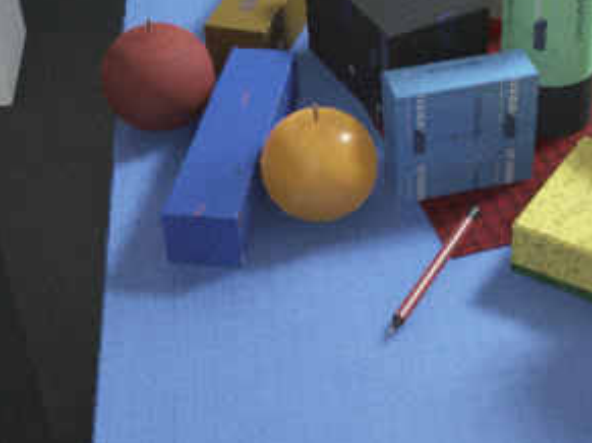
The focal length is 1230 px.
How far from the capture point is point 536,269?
2.168 ft

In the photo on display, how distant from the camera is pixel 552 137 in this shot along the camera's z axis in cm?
76.4

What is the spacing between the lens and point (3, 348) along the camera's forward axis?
152.2 centimetres

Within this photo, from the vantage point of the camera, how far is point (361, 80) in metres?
0.794

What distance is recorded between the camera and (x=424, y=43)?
74.7 cm

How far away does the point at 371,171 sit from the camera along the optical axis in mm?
696
